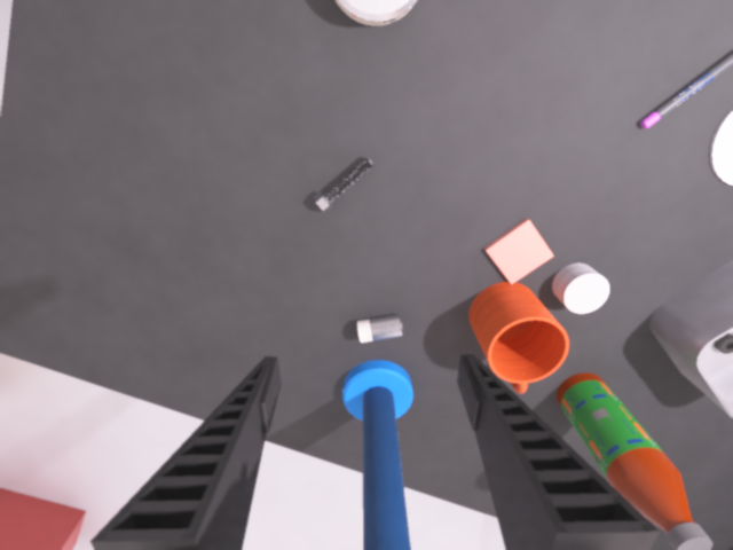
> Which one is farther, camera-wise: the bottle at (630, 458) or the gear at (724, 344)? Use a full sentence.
Of the bottle at (630, 458) and the gear at (724, 344), the camera is farther from the gear.
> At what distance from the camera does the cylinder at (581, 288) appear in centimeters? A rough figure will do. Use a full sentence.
The camera is separated from the cylinder at (581, 288) by 43 cm.
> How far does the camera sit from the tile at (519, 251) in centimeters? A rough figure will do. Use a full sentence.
The distance between the camera and the tile at (519, 251) comes out to 44 cm.
